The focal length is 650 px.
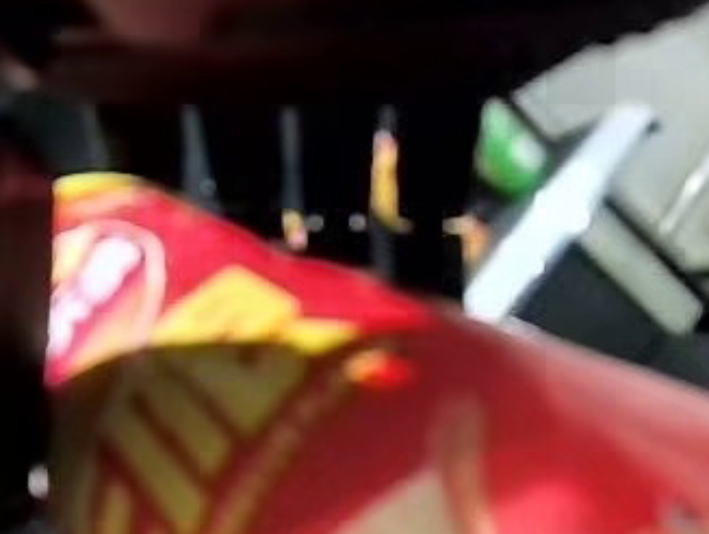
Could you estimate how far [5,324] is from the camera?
0.064m

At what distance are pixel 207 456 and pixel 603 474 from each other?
3.8 cm

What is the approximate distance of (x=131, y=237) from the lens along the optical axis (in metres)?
0.092

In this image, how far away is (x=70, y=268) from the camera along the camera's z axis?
0.297ft

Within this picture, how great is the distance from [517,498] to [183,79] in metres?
0.052

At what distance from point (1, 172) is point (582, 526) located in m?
0.057

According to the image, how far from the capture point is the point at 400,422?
6.3 cm

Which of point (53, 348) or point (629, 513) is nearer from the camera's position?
point (629, 513)

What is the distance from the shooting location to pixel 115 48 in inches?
2.38

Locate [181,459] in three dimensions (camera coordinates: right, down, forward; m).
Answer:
(-0.018, 0.020, 0.069)

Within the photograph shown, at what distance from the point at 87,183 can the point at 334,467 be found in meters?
0.073

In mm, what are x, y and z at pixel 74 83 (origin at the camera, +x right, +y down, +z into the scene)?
(-30, -20, 69)

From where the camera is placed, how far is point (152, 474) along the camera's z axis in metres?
0.070

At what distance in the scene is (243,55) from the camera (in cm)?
6.3

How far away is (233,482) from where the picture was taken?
0.066 m

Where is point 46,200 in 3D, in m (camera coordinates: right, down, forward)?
(-0.031, -0.007, 0.066)

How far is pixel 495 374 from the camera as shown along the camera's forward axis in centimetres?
6.7

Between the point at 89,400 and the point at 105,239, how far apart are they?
0.082ft
